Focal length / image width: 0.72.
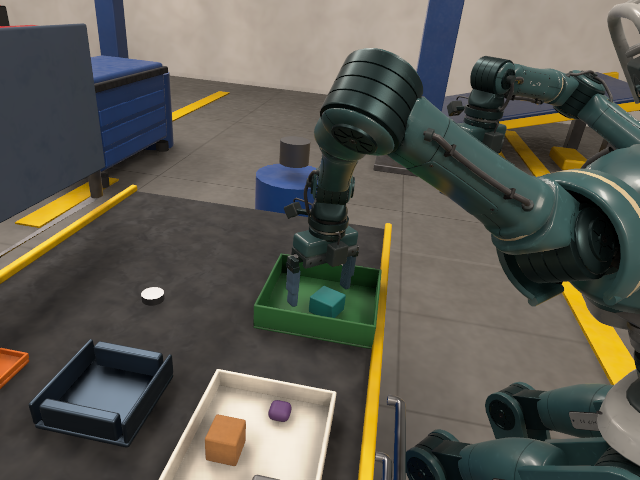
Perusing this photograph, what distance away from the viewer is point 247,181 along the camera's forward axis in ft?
11.450

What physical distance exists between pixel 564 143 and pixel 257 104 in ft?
11.889

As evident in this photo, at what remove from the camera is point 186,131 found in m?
4.526

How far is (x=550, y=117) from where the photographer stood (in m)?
3.922

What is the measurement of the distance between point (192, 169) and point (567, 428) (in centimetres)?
318.2

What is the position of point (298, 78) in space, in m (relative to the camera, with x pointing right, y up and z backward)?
(-0.317, 2.383, -6.853)

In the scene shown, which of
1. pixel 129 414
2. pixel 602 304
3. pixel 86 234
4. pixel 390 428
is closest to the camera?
pixel 129 414

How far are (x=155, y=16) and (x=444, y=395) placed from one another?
6.985 meters

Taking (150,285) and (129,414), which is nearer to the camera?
(129,414)

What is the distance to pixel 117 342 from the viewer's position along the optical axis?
753mm

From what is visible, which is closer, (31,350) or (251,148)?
(31,350)

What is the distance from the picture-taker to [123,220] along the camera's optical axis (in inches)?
44.56

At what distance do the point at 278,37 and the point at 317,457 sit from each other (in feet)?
22.519

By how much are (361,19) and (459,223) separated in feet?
14.283

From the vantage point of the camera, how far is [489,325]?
2148 millimetres

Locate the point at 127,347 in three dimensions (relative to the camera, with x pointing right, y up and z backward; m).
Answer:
(-0.282, -0.157, -0.680)

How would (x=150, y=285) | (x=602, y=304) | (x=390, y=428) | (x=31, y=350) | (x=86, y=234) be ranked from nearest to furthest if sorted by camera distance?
(x=602, y=304)
(x=31, y=350)
(x=150, y=285)
(x=86, y=234)
(x=390, y=428)

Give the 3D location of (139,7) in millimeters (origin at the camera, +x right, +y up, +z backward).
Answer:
(-2636, 3395, -6783)

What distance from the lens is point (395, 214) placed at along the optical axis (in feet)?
10.452

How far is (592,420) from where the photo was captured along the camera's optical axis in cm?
92.1

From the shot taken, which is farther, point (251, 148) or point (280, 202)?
point (251, 148)

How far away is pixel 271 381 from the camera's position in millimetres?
658

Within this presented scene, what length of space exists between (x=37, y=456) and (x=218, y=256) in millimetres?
523
